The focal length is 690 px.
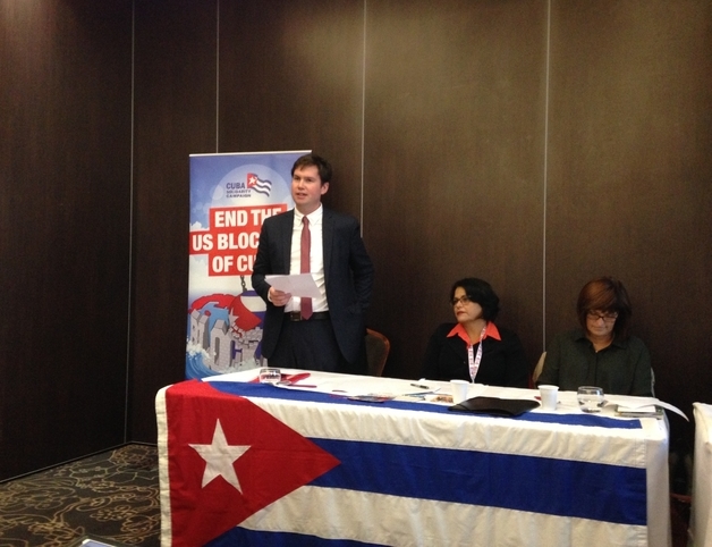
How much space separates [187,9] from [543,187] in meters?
2.55

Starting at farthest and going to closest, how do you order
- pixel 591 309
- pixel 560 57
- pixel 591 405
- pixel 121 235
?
1. pixel 121 235
2. pixel 560 57
3. pixel 591 309
4. pixel 591 405

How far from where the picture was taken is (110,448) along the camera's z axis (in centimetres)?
445

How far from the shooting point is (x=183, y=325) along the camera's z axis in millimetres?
4449

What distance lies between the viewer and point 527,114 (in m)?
3.63

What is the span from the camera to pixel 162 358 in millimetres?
4512

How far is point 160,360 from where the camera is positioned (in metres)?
4.52

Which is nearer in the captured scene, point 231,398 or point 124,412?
point 231,398

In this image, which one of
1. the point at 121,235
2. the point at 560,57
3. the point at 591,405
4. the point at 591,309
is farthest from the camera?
the point at 121,235

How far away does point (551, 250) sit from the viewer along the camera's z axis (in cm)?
358

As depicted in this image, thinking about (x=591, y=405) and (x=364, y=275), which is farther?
(x=364, y=275)

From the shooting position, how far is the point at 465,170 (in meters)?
3.76

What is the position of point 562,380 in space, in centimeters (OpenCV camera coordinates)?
(92, 48, 307)

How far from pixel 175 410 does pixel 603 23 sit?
2770 mm

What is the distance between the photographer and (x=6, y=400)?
372 centimetres

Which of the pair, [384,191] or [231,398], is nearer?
[231,398]

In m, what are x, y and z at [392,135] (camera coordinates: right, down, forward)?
(0.21, -0.78, 3.92)

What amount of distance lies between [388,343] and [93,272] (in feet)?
6.31

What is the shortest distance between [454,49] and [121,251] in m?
2.44

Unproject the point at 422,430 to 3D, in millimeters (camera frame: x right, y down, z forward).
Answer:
(201, 475, 2092)

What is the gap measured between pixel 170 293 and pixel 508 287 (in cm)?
217

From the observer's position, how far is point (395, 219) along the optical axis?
3908 millimetres

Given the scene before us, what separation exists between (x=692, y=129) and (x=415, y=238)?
1.48 meters
